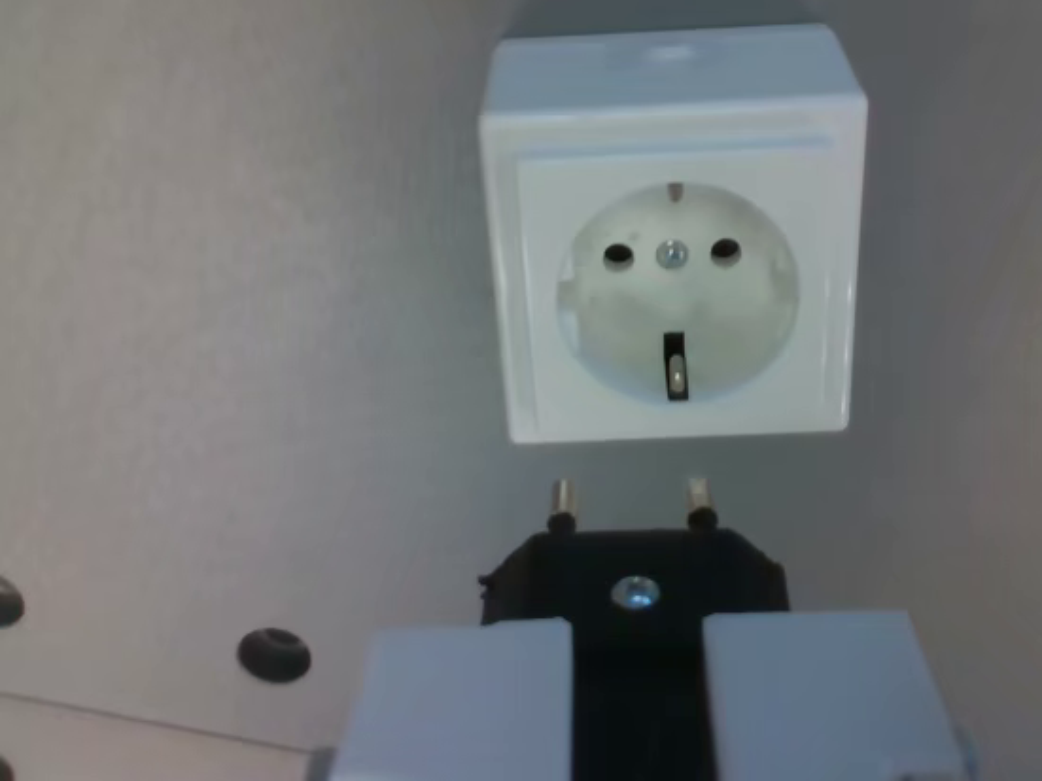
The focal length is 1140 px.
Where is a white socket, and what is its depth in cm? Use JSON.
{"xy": [674, 193], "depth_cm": 18.2}
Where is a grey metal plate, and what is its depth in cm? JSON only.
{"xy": [254, 416], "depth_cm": 25.7}
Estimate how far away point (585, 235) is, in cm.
19.1
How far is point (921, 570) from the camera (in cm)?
27.5
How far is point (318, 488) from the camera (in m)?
0.266
